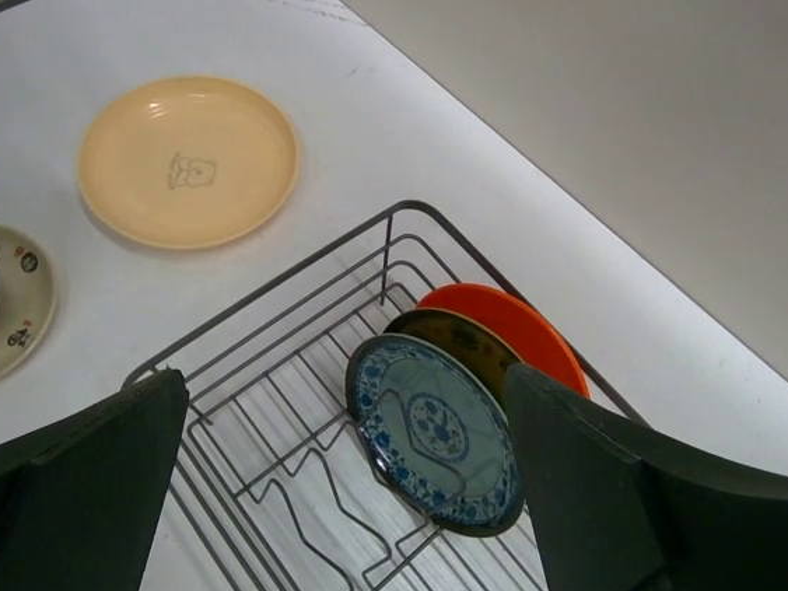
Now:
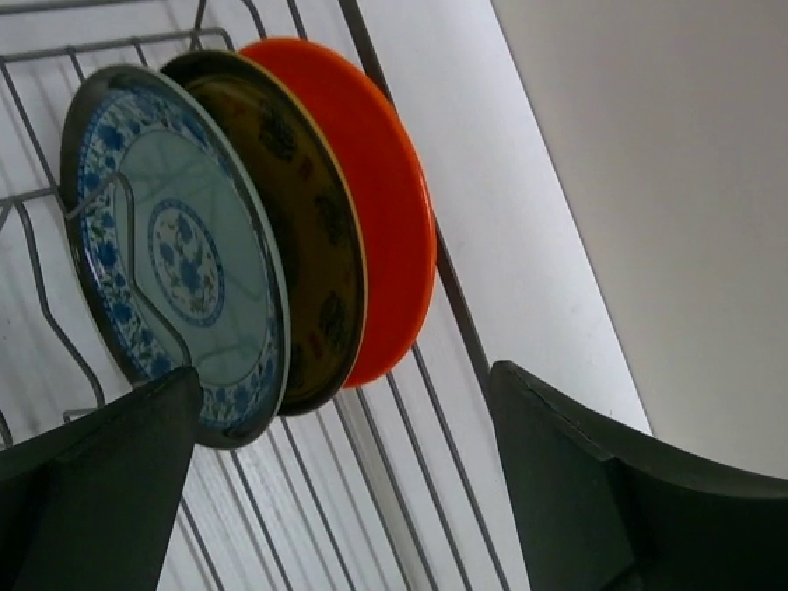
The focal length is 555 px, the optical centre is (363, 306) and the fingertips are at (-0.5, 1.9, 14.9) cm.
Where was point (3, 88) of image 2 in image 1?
[298, 366]
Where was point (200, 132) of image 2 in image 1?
[428, 353]
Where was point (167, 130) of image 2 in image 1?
[406, 358]
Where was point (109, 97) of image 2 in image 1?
[369, 352]
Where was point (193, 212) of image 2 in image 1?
[434, 395]
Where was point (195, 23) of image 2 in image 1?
[382, 287]
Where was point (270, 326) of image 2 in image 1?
[503, 444]
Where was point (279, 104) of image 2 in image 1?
[459, 322]
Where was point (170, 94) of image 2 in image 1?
[403, 340]
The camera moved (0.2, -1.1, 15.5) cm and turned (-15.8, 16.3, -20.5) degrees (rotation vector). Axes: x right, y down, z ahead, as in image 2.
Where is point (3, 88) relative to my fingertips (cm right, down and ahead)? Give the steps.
Match in image 1: (298, 366)
Lens distortion: small
Corrected for the turn = (298, 366) rotated by (15.8, -16.3, 20.5) degrees = (138, 153)
Shift in x = 138 - 3 = 135 px
Pixels from centre = 138 - 363 = -225 px
Depth = (focal length * move right - pixels from centre * move ahead) / shift = (555 * 0.2 - (-225) * 15.5) / 135 = (111 - (-3487.5)) / 135 = 3598.5 / 135 = 26.7 cm
Right of the camera ≈ -17.6 cm
Down from the camera ≈ -10.6 cm
Offset = (right, down, depth) - fingertips = (-17.6, -10.6, 26.7) - (-0.5, 1.9, 14.9) = (-17.1, -12.5, 11.8) cm
Would the fingertips close on that exact spot? no
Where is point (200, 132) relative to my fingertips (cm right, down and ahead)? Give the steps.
Match in image 1: (428, 353)
Lens distortion: small
Corrected for the turn = (428, 353) rotated by (15.8, -16.3, 20.5) degrees = (278, 192)
Shift in x = 278 - 200 = 78 px
Pixels from centre = 278 - 363 = -85 px
Depth = (focal length * move right - pixels from centre * move ahead) / shift = (555 * 0.2 - (-85) * 15.5) / 78 = (111 - (-1317.5)) / 78 = 1428.5 / 78 = 18.3 cm
Right of the camera = (x - centre x) * depth / focal length = (200 - 363) * 18.3 / 555 = -5.4 cm
Down from the camera = (y - centre y) * depth / focal length = (132 - 306) * 18.3 / 555 = -5.7 cm
Offset = (right, down, depth) - fingertips = (-5.4, -5.7, 18.3) - (-0.5, 1.9, 14.9) = (-4.9, -7.6, 3.4) cm
Would the fingertips close on that exact spot? no
